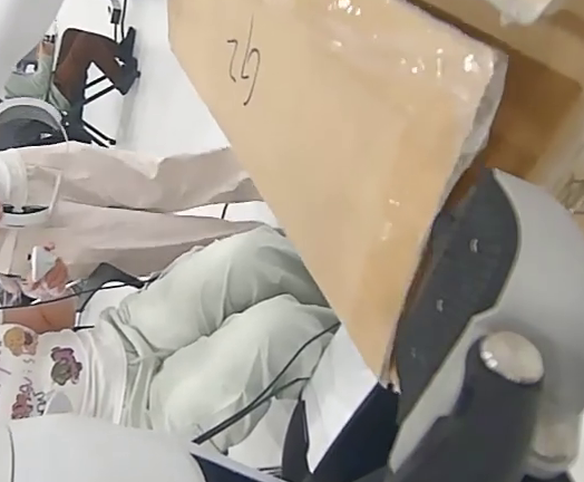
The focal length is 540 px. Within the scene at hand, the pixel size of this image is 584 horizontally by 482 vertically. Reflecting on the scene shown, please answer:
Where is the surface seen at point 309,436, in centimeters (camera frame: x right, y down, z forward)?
(1.9, 33.8, 96.1)

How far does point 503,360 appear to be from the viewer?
8.0 centimetres

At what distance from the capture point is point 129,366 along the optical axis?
109.2cm

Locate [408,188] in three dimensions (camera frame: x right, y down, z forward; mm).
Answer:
(32, -15, 159)

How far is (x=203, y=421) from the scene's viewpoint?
38.47 inches

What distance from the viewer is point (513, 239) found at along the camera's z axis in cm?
9.2

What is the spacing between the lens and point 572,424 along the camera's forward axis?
0.085 m

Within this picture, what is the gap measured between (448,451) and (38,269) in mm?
1196

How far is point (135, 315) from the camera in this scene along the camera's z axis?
111.3 cm

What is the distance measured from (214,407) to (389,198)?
2.881 feet

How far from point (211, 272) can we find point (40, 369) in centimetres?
41.5

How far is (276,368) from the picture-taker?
37.78 inches

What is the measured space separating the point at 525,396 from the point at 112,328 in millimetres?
1168

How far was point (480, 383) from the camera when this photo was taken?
0.078 m

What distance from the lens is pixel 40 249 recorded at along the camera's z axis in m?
1.102

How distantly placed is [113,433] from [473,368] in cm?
49.7

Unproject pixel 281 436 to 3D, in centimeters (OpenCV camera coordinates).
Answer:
(-3.2, 38.0, 107.1)

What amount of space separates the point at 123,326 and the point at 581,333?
1.134 meters
